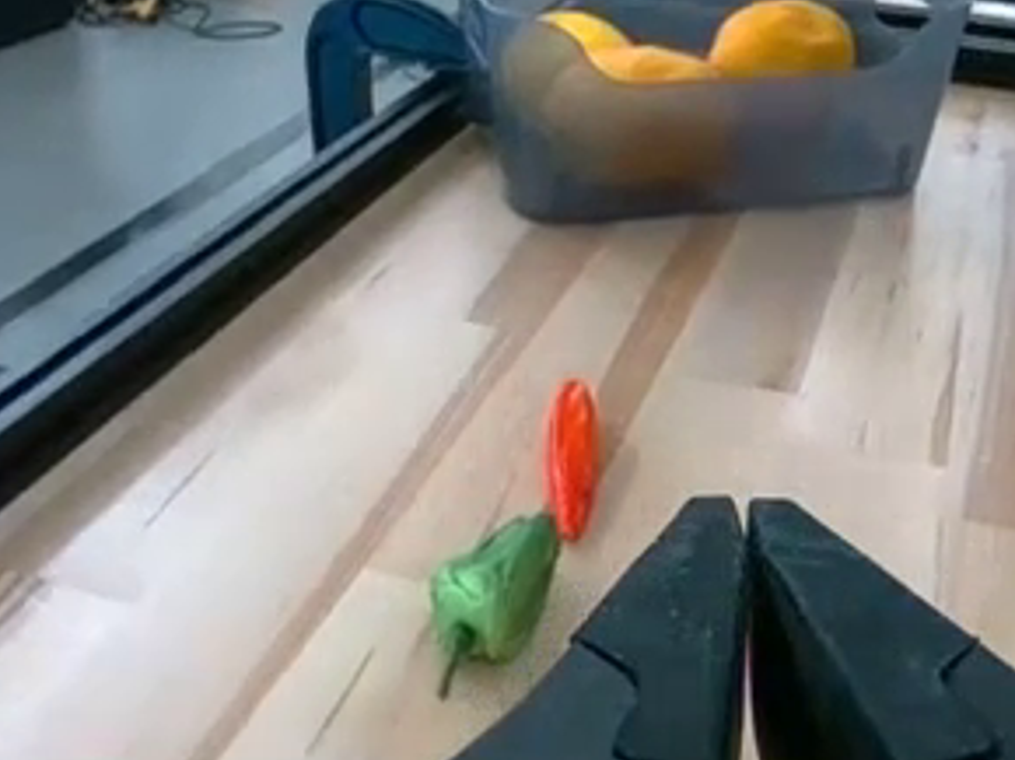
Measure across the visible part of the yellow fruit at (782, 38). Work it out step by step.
True size ≈ 6.1 cm
Endpoints: (715, 38), (852, 38)
Size in pixels = 852 - 715 = 137 px
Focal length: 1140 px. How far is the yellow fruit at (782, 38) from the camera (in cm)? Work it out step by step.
Depth = focal length × true size / size in pixels = 1140 × 6.1 / 137 = 50.8 cm
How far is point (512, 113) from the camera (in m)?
0.436
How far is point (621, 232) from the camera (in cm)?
44.3
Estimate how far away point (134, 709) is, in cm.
23.8
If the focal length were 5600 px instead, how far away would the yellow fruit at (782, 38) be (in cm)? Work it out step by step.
Depth = focal length × true size / size in pixels = 5600 × 6.1 / 137 = 249.3 cm
